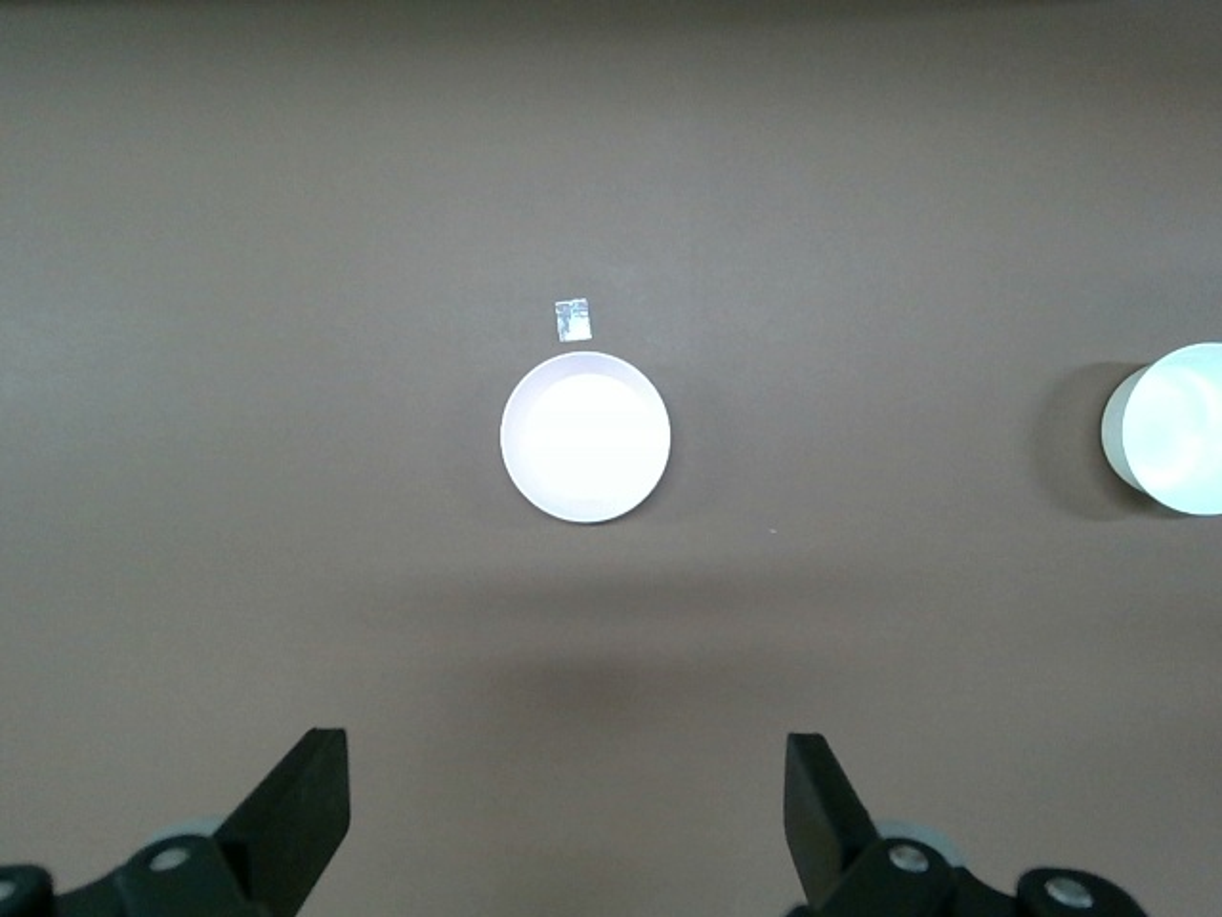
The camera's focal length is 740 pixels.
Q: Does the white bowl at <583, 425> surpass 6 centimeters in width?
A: Yes.
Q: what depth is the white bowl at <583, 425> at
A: 56.4 centimeters.
